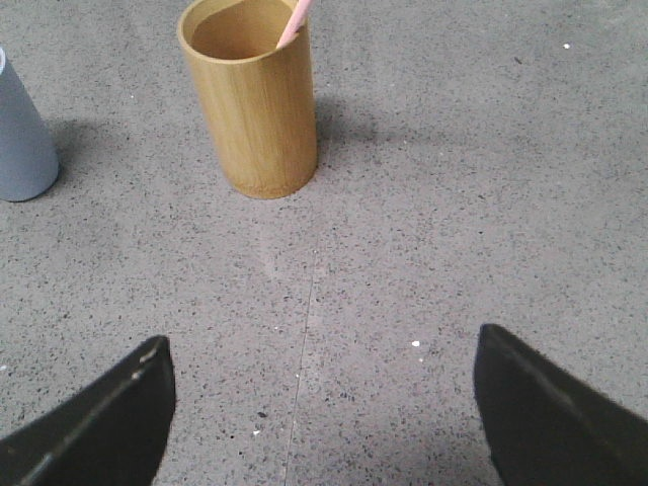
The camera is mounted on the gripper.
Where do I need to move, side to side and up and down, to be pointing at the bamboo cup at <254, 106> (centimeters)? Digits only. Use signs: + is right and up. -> (-4.3, 3.6)
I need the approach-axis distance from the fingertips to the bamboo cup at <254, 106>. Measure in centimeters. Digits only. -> 21.8
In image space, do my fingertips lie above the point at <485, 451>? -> yes
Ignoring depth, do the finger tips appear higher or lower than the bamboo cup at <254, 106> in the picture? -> lower
